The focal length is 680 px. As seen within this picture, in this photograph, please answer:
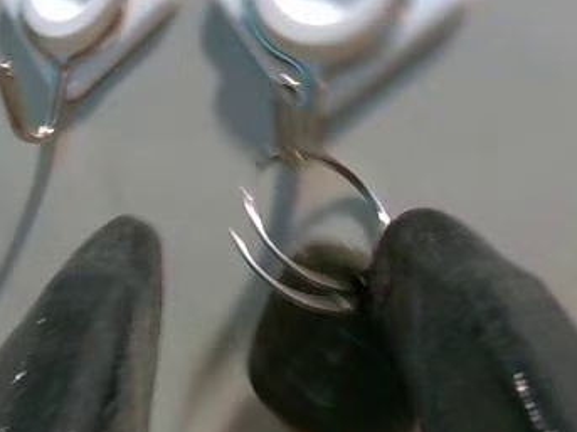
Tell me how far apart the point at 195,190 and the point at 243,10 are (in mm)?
38

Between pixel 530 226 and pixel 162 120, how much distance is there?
0.245 ft

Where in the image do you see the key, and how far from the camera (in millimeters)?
(322, 357), 116 millimeters

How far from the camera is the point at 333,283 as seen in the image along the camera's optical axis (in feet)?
0.392

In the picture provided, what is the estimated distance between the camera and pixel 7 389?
0.202ft

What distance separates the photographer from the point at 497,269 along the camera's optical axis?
8.1 centimetres

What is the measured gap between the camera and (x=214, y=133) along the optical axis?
13.6cm

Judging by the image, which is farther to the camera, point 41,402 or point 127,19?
point 127,19

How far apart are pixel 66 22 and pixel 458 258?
110 millimetres

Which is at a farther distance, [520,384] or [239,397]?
[239,397]

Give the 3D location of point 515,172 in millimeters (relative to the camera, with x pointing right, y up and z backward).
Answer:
(36, 7, -113)

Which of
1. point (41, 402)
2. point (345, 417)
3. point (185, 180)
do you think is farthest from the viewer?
point (185, 180)

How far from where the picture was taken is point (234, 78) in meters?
0.135

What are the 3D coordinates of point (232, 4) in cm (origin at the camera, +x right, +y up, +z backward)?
(-1.1, 4.3, -13.7)

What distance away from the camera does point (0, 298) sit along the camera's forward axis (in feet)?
0.506

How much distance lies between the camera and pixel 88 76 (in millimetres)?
150

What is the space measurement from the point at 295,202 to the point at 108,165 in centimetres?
4.6

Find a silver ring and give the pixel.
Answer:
[305, 241]

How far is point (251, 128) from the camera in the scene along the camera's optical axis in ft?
0.435
